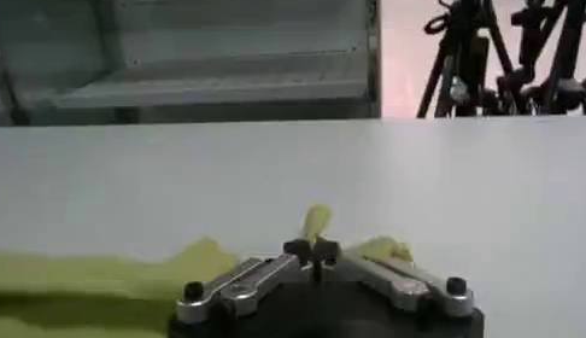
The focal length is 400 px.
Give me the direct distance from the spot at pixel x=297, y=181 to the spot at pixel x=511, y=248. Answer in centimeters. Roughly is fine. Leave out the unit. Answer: 20
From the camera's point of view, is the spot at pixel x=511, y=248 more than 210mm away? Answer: yes
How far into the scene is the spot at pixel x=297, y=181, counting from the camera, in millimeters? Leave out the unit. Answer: 402
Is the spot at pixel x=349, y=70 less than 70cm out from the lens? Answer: no
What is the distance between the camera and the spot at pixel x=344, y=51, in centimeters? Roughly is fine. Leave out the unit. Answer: 128
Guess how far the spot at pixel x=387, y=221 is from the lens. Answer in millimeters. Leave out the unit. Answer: 323
